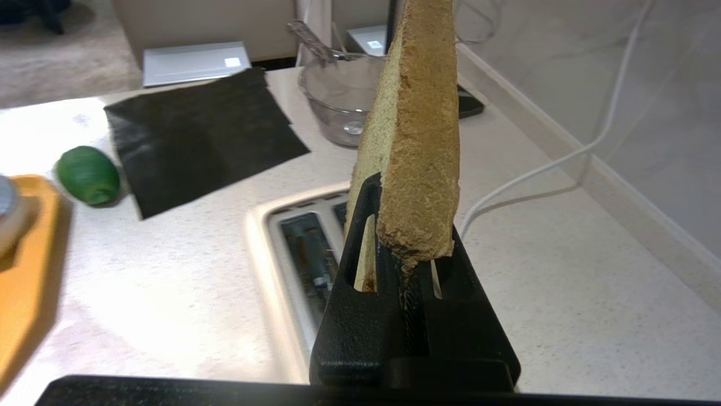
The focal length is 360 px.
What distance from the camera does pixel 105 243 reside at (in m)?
0.440

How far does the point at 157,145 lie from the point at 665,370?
2.360ft

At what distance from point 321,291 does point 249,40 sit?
7.327ft

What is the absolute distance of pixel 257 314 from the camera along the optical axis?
0.393 metres

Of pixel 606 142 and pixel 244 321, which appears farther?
pixel 606 142

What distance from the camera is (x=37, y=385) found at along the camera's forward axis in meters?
0.336

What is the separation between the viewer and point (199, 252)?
439 millimetres

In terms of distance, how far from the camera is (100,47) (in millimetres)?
2435

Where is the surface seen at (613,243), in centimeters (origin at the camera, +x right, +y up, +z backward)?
(34.7, -5.4, -49.2)

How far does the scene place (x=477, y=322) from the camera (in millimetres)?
76

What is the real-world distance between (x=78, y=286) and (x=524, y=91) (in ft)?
2.387

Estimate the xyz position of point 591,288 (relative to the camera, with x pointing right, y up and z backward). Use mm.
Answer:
(286, -105, -444)

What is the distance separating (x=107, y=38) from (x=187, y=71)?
1226 millimetres

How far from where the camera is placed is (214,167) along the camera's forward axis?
0.537m

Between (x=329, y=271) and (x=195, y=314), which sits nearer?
(x=329, y=271)

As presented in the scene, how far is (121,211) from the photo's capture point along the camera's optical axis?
0.474 metres

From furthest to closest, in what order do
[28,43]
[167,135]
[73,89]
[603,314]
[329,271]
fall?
[28,43] → [73,89] → [167,135] → [603,314] → [329,271]

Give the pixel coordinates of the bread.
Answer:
[417, 141]
